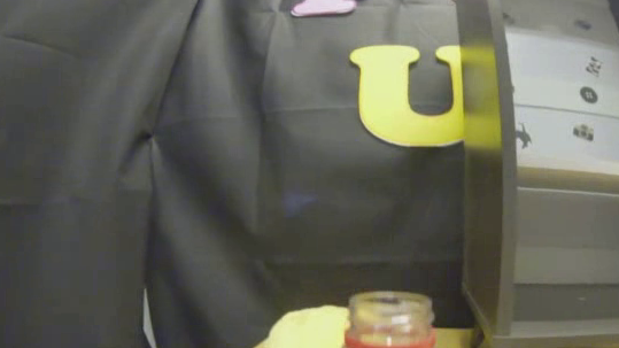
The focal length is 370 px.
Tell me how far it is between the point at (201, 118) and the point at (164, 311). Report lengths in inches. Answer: They're about 21.3in apart.
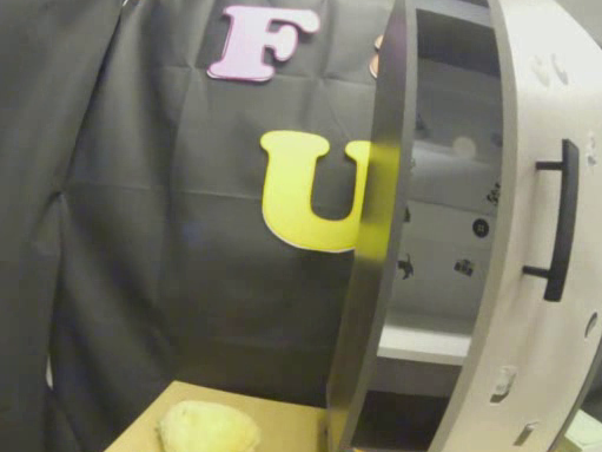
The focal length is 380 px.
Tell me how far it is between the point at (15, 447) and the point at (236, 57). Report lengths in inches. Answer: They're about 53.2in apart.
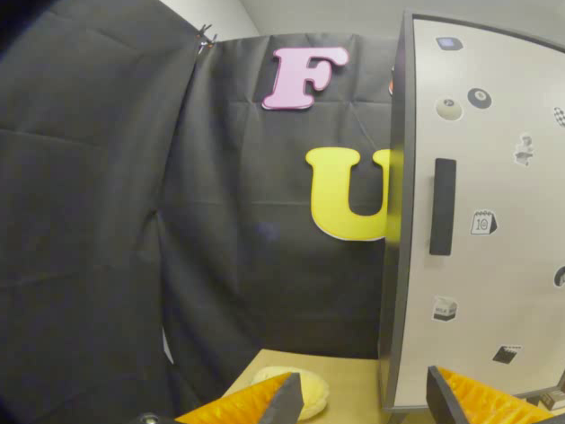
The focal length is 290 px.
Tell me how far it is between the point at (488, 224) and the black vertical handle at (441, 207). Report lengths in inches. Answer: They're about 3.3in apart.
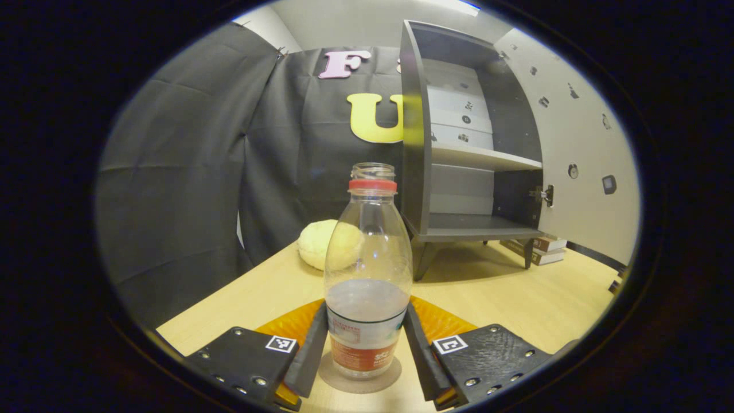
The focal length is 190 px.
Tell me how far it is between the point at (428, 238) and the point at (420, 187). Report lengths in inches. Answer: They're about 4.7in apart.
